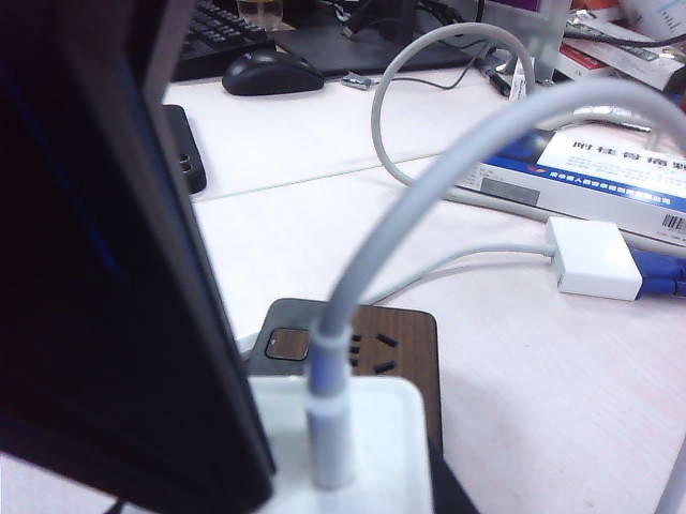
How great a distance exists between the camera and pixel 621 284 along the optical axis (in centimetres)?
26.1

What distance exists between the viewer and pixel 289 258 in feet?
0.952

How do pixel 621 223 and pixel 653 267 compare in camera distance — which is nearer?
pixel 653 267

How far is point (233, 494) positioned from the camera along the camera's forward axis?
74 millimetres

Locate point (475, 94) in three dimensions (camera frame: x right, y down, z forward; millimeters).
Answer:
(144, -184, 559)

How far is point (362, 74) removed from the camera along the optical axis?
1.988ft

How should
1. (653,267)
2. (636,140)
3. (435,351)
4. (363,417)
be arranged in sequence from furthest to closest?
(636,140) → (653,267) → (435,351) → (363,417)

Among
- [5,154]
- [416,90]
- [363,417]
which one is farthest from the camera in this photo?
[416,90]

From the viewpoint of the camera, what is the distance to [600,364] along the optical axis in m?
0.228

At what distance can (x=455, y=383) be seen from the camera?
0.711 feet

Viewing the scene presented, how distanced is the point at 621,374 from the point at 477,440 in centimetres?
8.1

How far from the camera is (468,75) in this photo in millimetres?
620

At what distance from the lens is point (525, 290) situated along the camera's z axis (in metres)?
0.271

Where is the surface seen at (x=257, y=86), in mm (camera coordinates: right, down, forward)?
(-99, -183, 528)

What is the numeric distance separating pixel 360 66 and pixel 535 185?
1.121 ft

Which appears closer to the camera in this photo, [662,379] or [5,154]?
[5,154]

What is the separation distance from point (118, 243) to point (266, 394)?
4.6 centimetres

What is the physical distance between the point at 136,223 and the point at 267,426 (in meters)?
0.048

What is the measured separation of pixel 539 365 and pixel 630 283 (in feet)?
0.258

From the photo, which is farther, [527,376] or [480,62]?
[480,62]

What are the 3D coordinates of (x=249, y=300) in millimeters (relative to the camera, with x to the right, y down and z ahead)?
(-53, 24, 258)

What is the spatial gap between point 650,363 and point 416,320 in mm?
119

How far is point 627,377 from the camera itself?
0.222m
